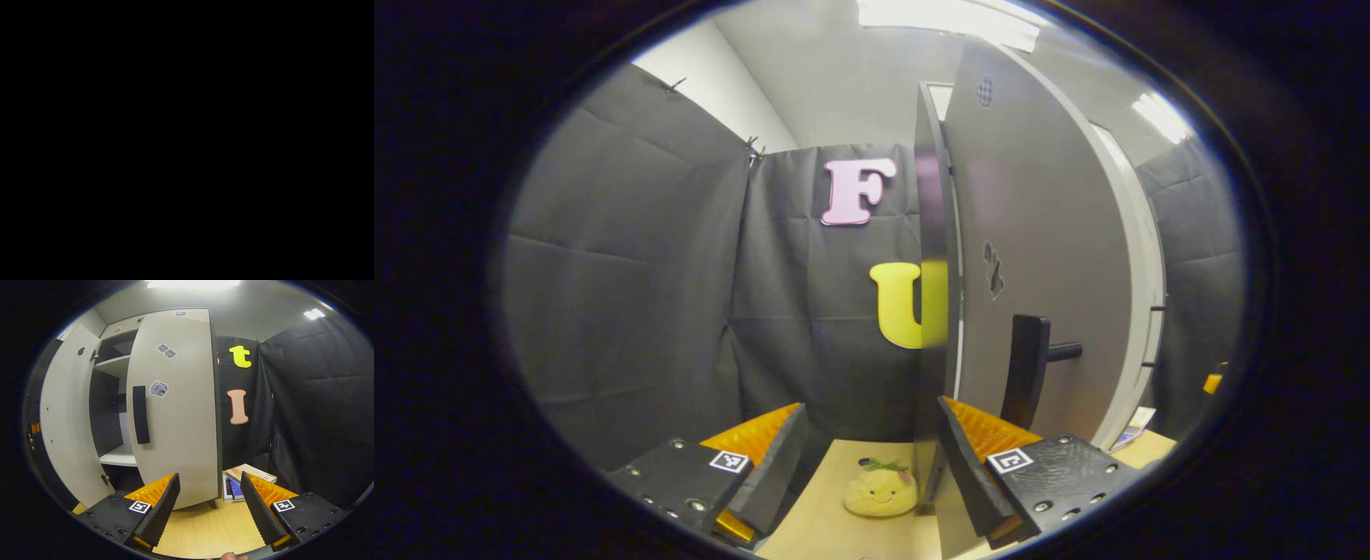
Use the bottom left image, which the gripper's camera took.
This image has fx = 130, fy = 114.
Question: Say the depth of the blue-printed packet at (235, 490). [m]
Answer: 0.495 m.

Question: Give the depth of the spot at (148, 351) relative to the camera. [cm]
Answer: 29.6 cm.

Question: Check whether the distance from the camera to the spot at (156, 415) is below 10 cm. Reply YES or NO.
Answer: NO.

